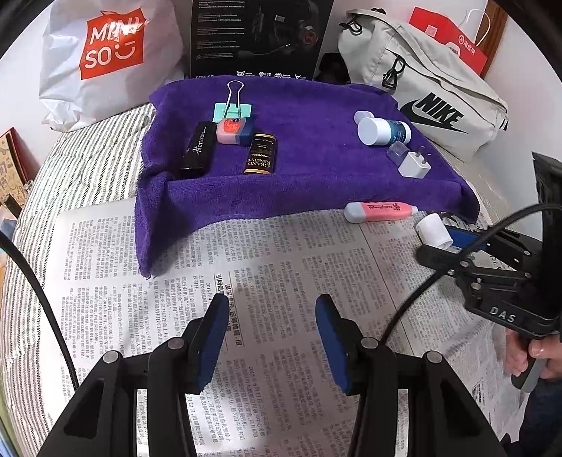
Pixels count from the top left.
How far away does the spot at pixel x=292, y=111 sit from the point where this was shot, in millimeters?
It's 273 mm away.
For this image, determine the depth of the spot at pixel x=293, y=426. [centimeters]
9.4 cm, roughly.
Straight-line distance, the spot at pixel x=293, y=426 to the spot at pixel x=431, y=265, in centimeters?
I get 16.0 cm.
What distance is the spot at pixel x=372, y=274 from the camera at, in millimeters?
Its depth is about 163 mm.
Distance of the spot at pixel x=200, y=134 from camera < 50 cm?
Yes.
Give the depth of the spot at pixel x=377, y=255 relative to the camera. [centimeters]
About 17.3 cm.
